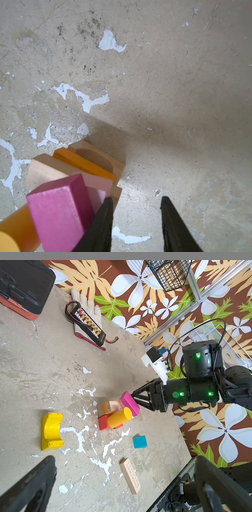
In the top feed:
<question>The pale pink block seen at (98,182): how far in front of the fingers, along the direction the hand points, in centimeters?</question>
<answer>1 cm.</answer>
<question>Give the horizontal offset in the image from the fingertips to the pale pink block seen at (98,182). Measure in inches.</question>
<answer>Left: 1 in.</answer>
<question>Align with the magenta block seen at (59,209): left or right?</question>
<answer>Left.</answer>
